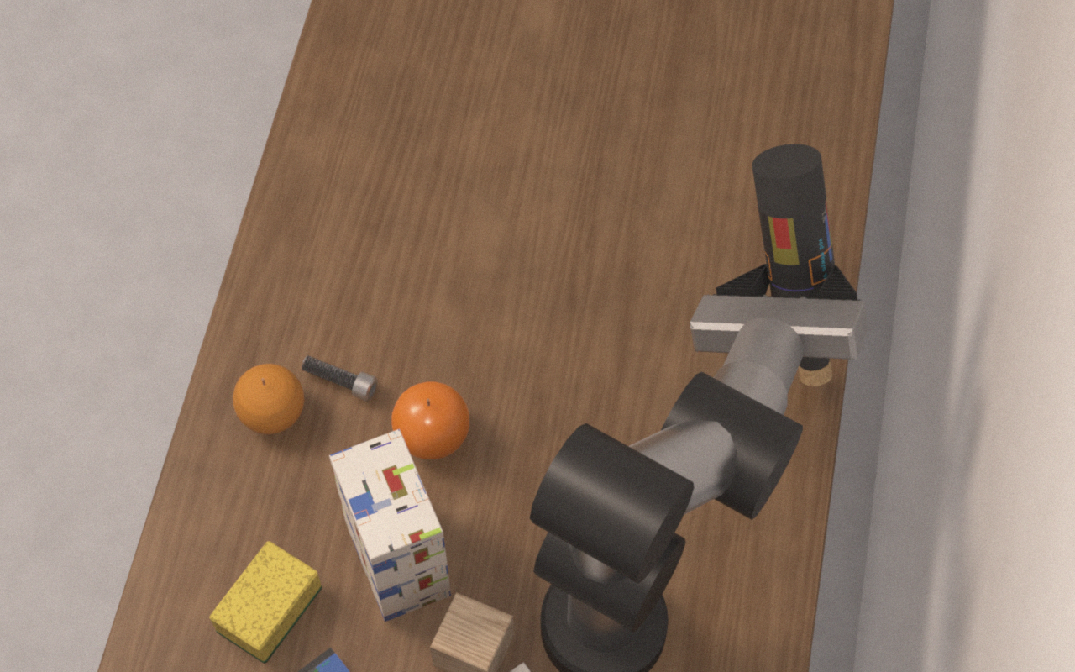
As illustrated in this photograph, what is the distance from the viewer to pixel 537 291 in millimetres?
1768

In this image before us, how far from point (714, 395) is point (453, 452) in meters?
0.327

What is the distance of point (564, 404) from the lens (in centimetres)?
171.0

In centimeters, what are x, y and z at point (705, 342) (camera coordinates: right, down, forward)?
(14.6, 0.5, 157.4)

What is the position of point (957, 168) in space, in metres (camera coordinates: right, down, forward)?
(0.485, -0.194, 2.097)

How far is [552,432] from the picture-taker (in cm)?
169.6

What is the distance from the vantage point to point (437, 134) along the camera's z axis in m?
1.855

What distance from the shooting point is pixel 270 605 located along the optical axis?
157.4cm

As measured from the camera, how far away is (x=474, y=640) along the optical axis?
1544mm

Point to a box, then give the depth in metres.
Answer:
[392, 524], 1.488 metres

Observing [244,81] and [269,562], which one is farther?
[244,81]

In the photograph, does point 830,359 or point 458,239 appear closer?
point 830,359

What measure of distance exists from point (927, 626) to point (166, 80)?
151.0 cm

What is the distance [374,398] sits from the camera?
171.3 cm

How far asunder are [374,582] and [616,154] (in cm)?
53.9

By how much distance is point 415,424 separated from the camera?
64.28 inches

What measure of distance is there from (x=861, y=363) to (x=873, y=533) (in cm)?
27.1

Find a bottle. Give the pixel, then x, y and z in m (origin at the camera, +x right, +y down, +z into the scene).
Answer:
[795,231], at (0.224, -0.091, 1.573)

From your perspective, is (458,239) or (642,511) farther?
(458,239)
